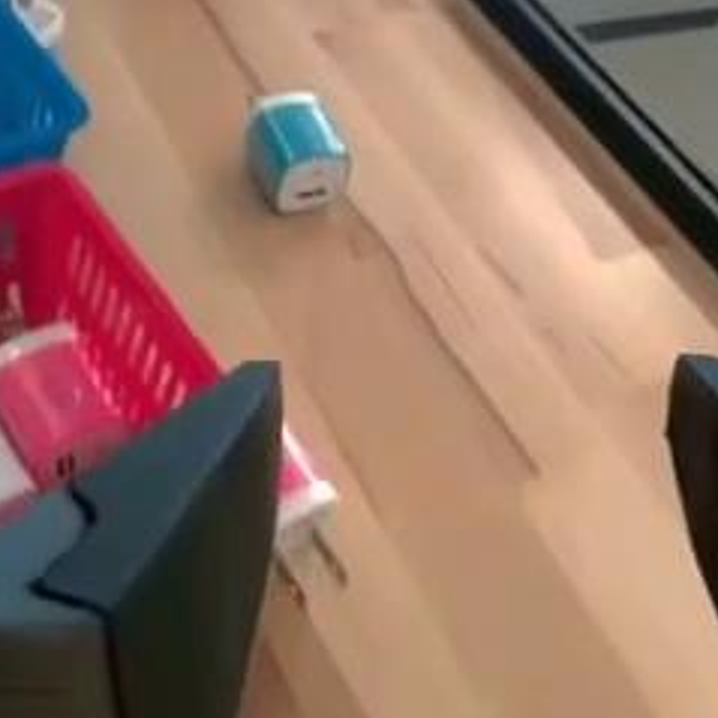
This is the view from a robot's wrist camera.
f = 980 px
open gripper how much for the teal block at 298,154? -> 3.8 cm.
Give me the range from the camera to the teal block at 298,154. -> 34.9 cm.
